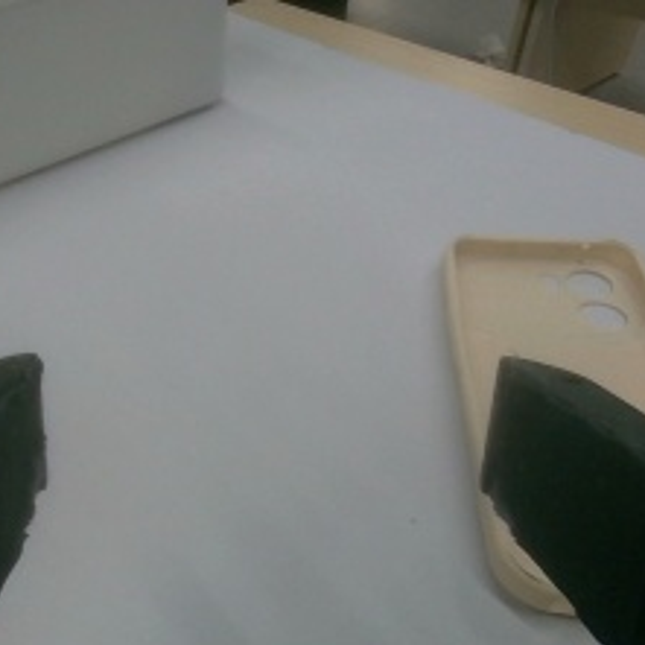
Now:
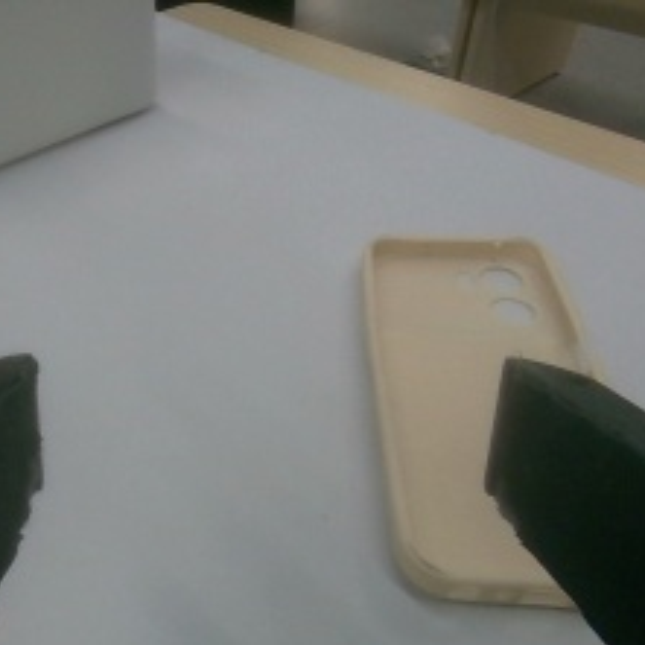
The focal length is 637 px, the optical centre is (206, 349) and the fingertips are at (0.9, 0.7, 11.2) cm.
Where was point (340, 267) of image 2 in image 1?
[418, 266]
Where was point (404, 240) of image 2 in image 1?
[487, 241]
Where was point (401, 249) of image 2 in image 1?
[483, 249]
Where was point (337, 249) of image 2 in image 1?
[414, 248]
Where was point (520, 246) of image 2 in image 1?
[611, 249]
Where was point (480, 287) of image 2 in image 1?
[567, 290]
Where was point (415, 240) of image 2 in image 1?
[499, 241]
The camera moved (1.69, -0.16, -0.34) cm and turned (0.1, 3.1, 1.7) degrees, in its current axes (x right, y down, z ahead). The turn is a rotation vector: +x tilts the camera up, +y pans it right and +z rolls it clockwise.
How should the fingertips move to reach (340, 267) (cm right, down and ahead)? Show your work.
In image 1: (418, 266)
Lens distortion: small
With the camera's turn undone = (418, 266) rotated by (-0.1, -3.1, -1.7) degrees = (378, 263)
Parallax in x = 378 - 340 = 38 px
Pixels from centre = 378 - 206 = 172 px
Depth = (focal length * move right - pixels from centre * move ahead) / parallax = (637 * 1.69 - 172 * (-0.34)) / 38 = (1076.53 - (-58.48)) / 38 = 1135.01 / 38 = 29.9 cm
Right of the camera = (x - centre x) * depth / focal length = (340 - 206) * 29.9 / 637 = 6.3 cm
Down from the camera = (y - centre y) * depth / focal length = (267 - 349) * 29.9 / 637 = -3.8 cm
Offset = (right, down, depth) - fingertips = (6.3, -3.8, 29.9) - (0.9, 0.7, 11.2) = (5.4, -4.5, 18.7) cm
Between the fingers? no
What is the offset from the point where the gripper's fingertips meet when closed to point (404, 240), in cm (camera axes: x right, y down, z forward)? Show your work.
In image 1: (487, 241)
Lens distortion: small
With the camera's turn undone = (487, 241) rotated by (-0.1, -3.1, -1.7) degrees = (443, 237)
Parallax in x = 443 - 404 = 39 px
Pixels from centre = 443 - 206 = 237 px
Depth = (focal length * move right - pixels from centre * move ahead) / parallax = (637 * 1.69 - 237 * (-0.34)) / 39 = (1076.53 - (-80.58)) / 39 = 1157.11 / 39 = 29.7 cm
Right of the camera = (x - centre x) * depth / focal length = (404 - 206) * 29.7 / 637 = 9.2 cm
Down from the camera = (y - centre y) * depth / focal length = (240 - 349) * 29.7 / 637 = -5.1 cm
Offset = (right, down, depth) - fingertips = (9.2, -5.1, 29.7) - (0.9, 0.7, 11.2) = (8.3, -5.8, 18.5) cm
Between the fingers? no
